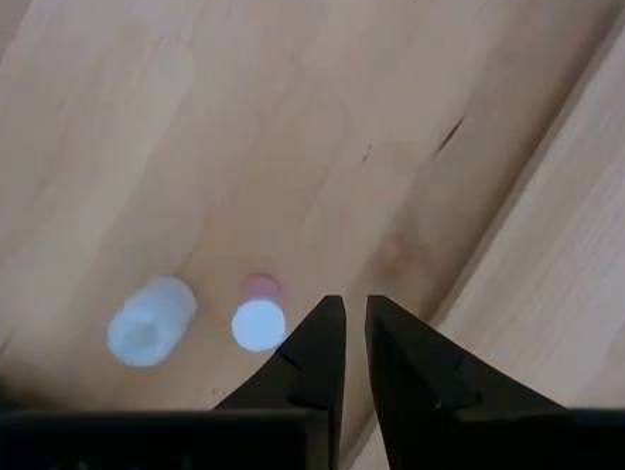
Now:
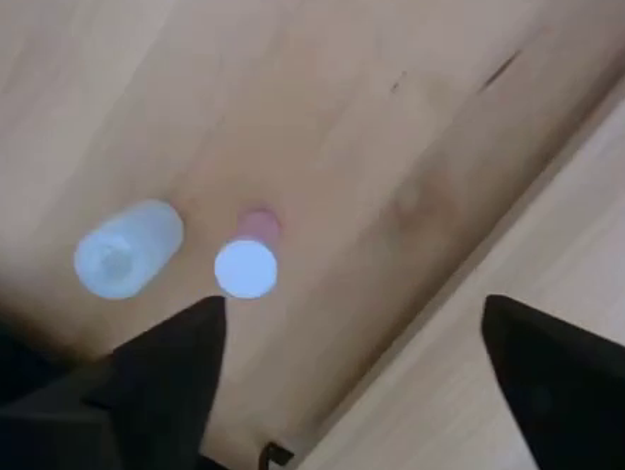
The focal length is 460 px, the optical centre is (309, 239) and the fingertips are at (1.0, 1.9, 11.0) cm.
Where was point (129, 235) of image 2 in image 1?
[154, 309]
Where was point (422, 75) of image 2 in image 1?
[385, 146]
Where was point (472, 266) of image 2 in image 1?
[451, 304]
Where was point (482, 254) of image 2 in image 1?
[458, 291]
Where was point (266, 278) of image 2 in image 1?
[278, 332]
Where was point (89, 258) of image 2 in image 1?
[120, 335]
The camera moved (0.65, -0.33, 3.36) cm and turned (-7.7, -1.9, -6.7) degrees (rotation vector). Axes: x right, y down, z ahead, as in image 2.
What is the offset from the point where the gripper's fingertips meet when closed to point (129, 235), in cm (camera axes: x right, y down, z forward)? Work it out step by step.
In image 1: (154, 309)
Lens distortion: small
With the camera's turn undone = (154, 309) rotated by (7.7, 1.9, 6.7) degrees = (169, 229)
Shift in x = 169 − 129 = 40 px
Pixels from centre = 169 − 309 = -140 px
Depth = (focal length × move right − pixels from centre × move ahead) / shift = (460 × 0.65 − (-140) × 3.36) / 40 = (299 − (-470.4)) / 40 = 769.4 / 40 = 19.2 cm
Right of the camera = (x − centre x) × depth / focal length = (129 − 309) × 19.2 / 460 = -7.5 cm
Down from the camera = (y − centre y) × depth / focal length = (235 − 239) × 19.2 / 460 = -0.2 cm
From the fingertips = (right, down, depth) − fingertips = (-7.5, -0.2, 19.2) − (1.0, 1.9, 11.0) = (-8.5, -2.1, 8.2) cm
Would closing now pinch that exact spot? no
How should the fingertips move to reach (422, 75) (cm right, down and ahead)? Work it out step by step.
In image 1: (385, 146)
Lens distortion: small
With the camera's turn undone = (385, 146) rotated by (7.7, 1.9, 6.7) degrees = (418, 90)
Shift in y = 90 − 75 = 15 px
Pixels from centre = 90 − 239 = -149 px
Depth = (focal length × move down − pixels from centre × move ahead) / shift = (460 × (-0.33) − (-149) × 3.36) / 15 = (-151.8 − (-500.64)) / 15 = 348.84 / 15 = 23.3 cm
Right of the camera = (x − centre x) × depth / focal length = (422 − 309) × 23.3 / 460 = 5.7 cm
Down from the camera = (y − centre y) × depth / focal length = (75 − 239) × 23.3 / 460 = -8.3 cm
From the fingertips = (right, down, depth) − fingertips = (5.7, -8.3, 23.3) − (1.0, 1.9, 11.0) = (4.7, -10.2, 12.3) cm
Would closing now pinch that exact spot? no
